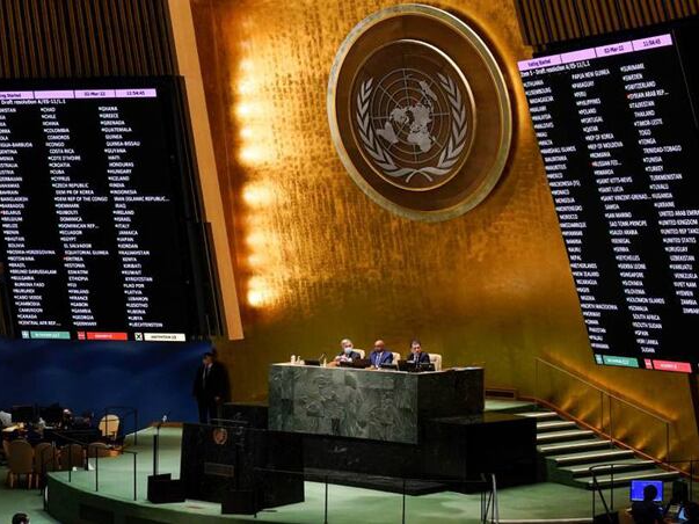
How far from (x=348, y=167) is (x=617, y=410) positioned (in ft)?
18.3

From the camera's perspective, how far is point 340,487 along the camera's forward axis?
1837 centimetres

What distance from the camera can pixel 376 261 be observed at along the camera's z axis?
21.8m

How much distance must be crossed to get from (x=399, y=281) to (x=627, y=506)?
6.14 metres

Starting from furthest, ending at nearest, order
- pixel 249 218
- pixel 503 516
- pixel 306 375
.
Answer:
pixel 249 218
pixel 306 375
pixel 503 516

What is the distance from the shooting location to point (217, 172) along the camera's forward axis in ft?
73.4

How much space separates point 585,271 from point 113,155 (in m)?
6.88

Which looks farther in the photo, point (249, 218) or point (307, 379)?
point (249, 218)

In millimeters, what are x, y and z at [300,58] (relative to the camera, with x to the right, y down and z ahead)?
(-752, -3144, 21917)

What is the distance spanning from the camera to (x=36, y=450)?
2089 centimetres

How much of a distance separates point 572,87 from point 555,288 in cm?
453

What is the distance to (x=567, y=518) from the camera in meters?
16.0

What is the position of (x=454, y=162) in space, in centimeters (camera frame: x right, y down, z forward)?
(153, -144, 2058)

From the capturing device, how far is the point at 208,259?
20308mm

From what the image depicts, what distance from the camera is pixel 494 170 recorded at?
20.1 m

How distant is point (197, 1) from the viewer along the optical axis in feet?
73.4

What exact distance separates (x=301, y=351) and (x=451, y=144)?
459cm

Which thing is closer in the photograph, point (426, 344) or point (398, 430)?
point (398, 430)

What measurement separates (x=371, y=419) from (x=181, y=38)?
6.19 m

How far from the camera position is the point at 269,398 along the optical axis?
19879 mm

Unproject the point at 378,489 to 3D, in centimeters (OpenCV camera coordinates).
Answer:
(37, 291, 1809)

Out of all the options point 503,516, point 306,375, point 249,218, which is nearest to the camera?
point 503,516

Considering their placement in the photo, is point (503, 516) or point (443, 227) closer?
point (503, 516)
